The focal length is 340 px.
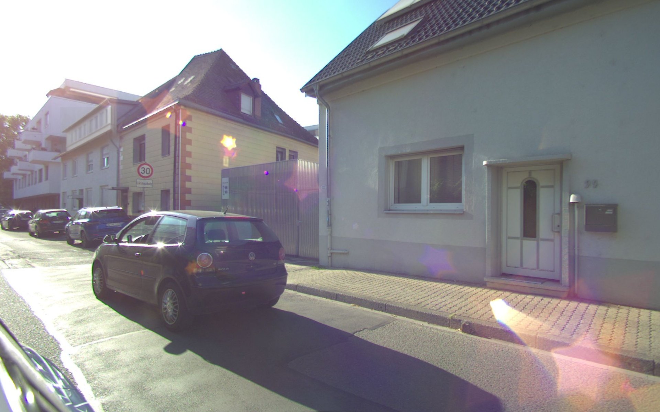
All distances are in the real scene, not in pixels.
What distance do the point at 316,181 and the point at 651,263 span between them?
7204 millimetres

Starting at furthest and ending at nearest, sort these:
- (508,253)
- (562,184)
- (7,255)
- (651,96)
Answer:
(7,255) → (508,253) → (562,184) → (651,96)

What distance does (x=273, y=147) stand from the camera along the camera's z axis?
2079cm

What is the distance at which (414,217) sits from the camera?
734cm

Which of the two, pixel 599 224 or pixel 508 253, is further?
pixel 508 253

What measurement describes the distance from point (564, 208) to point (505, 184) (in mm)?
1112

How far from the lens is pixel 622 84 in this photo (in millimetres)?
4968

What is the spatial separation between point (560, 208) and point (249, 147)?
15.9 m

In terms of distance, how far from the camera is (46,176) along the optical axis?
3698 centimetres

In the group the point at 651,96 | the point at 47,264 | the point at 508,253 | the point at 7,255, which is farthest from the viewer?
the point at 7,255

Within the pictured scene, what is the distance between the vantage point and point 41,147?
35145 millimetres

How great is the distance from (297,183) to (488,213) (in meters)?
5.89

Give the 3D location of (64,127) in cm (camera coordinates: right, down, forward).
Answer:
(-2825, -814, 3719)

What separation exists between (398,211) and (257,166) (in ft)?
19.6

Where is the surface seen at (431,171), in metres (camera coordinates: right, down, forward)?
(2.34, -0.71, 7.50)

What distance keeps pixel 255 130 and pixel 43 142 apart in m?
33.7

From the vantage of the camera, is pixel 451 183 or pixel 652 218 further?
pixel 451 183

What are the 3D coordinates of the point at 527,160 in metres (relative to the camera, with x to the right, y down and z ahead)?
(3.60, -0.77, 6.09)

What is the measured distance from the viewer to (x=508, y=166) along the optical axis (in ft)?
20.7

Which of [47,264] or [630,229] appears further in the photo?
[47,264]

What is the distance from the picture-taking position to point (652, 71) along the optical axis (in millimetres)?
4794

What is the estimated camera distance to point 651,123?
4773 millimetres

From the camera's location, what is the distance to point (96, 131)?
21718 mm
